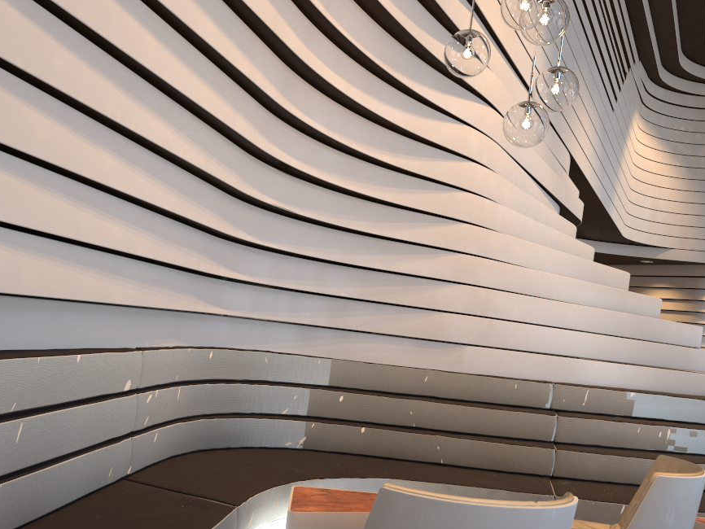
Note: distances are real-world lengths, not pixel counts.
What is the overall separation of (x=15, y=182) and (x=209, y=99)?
0.93m

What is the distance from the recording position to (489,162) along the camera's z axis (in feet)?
14.7

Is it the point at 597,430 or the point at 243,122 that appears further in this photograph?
the point at 597,430

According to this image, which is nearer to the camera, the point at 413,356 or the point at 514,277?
the point at 413,356

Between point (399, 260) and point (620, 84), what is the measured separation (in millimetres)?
6004

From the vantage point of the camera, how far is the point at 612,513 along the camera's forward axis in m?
3.68

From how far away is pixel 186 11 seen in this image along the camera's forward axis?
90.8 inches

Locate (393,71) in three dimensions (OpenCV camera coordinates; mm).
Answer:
(198, -937, 3628)

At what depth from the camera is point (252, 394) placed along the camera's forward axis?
12.6 ft

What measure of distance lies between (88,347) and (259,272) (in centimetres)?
122

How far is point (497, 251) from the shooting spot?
4.54 meters

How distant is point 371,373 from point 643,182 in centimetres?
849

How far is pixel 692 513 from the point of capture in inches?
95.6

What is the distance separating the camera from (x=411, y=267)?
13.7ft

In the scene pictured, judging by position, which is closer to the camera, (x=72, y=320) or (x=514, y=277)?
(x=72, y=320)

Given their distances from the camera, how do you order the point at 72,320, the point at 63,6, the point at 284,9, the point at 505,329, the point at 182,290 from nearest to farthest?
the point at 63,6, the point at 72,320, the point at 284,9, the point at 182,290, the point at 505,329

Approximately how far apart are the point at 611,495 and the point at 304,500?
1876 mm

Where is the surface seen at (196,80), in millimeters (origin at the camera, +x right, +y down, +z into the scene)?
(-533, -622, 2502)

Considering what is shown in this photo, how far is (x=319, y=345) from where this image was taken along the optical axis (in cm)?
410

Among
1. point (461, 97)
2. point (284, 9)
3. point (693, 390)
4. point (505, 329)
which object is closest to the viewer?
point (284, 9)

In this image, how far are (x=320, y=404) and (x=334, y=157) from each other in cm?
138

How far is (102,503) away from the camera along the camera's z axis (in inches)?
96.7

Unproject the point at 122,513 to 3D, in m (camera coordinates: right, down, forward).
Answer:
(-0.79, 0.85, 2.37)
